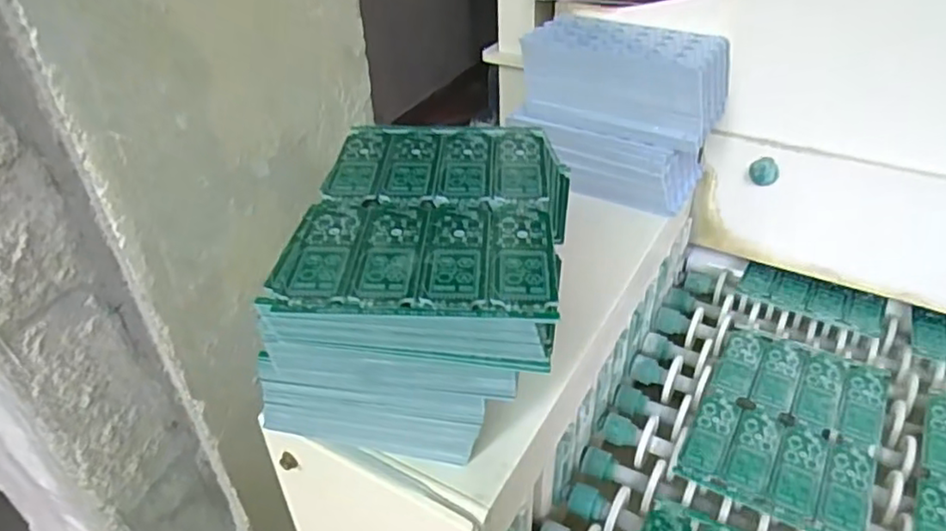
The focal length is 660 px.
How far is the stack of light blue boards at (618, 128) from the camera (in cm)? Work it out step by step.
Edges: (522, 56), (728, 93)
Real size ≈ 17.9 cm
Apparent size = √((728 − 522)² + (93 − 56)²) = 209 px
Depth = focal length × real size / apparent size = 660 × 17.9 / 209 = 56.5 cm
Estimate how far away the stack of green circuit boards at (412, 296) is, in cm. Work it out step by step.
Edges: (414, 126), (414, 458)
Real size ≈ 18.4 cm
Apparent size = 458 − 126 = 332 px
Depth = focal length × real size / apparent size = 660 × 18.4 / 332 = 36.6 cm
